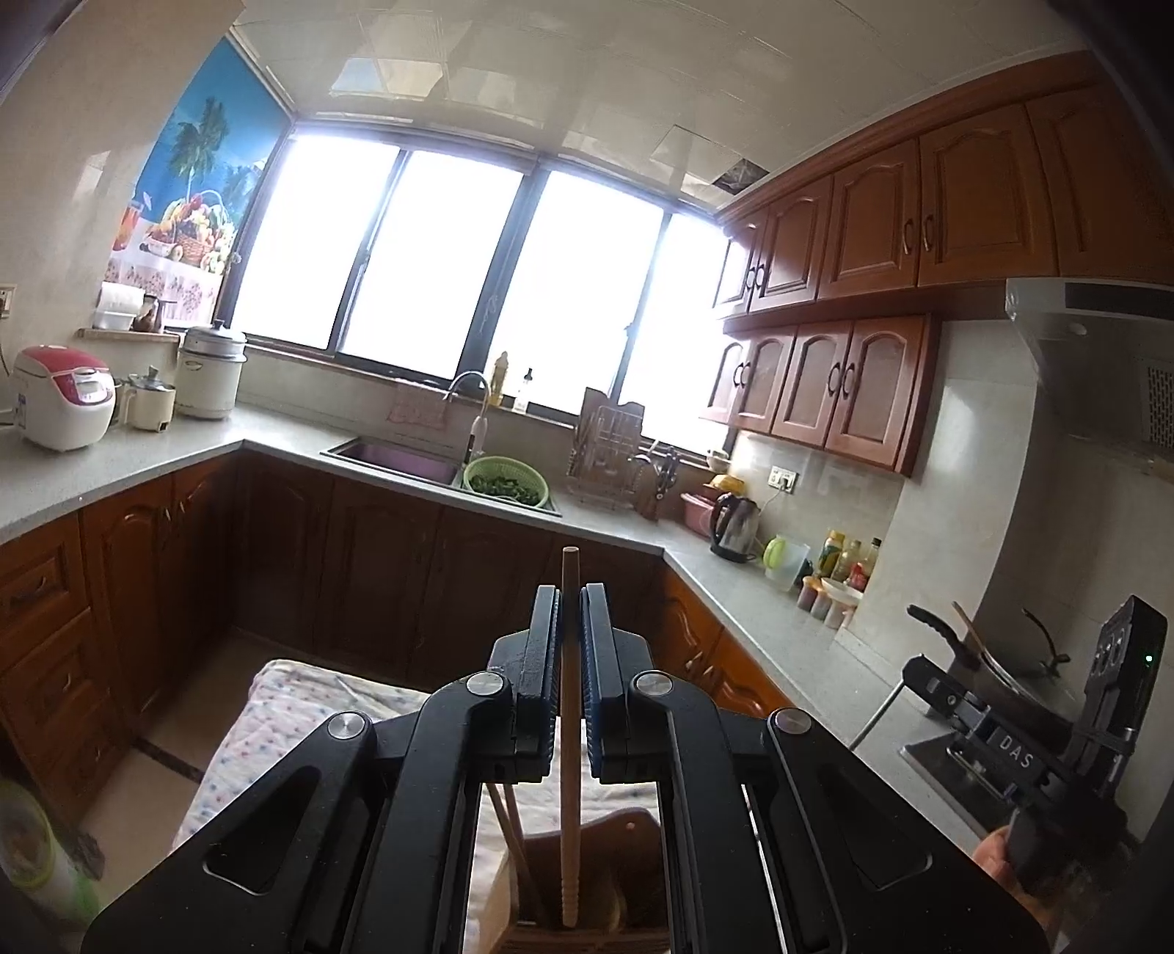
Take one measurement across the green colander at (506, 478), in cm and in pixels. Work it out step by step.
Actual size ≈ 30.9 cm
Opposite edges: (465, 469), (548, 489)
Apparent size = sqrt((548 - 465)^2 + (489 - 469)^2) = 85 px
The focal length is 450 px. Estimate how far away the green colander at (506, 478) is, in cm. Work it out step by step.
Distance from the camera = focal length * actual size / apparent size = 450 * 30.9 / 85 = 163.6 cm
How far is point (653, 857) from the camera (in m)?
0.239
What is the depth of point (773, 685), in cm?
78.5
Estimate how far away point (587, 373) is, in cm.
206.4
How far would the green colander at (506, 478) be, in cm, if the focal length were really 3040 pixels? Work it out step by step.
Distance from the camera = focal length * actual size / apparent size = 3040 * 30.9 / 85 = 1105.1 cm
